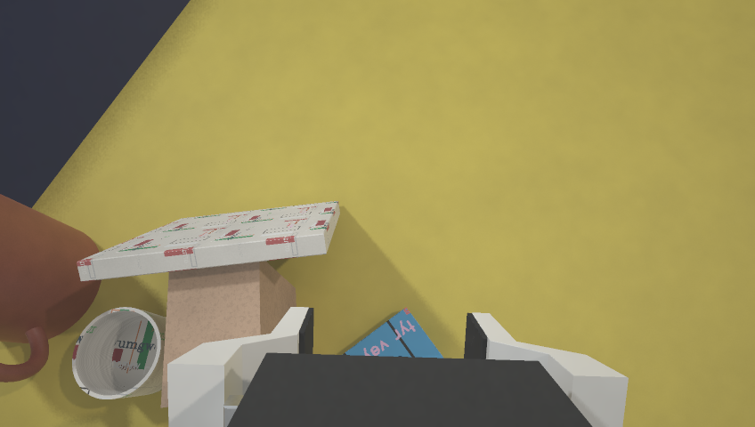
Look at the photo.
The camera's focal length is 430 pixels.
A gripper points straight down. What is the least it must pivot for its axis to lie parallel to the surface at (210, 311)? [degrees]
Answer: 90°.
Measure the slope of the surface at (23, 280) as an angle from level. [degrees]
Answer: 90°.
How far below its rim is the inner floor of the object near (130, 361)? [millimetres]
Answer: 37 millimetres.
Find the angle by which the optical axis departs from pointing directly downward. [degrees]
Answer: 20°.
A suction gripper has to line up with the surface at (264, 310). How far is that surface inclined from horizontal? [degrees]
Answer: 90°.
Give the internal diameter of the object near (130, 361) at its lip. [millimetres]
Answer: 52 millimetres.
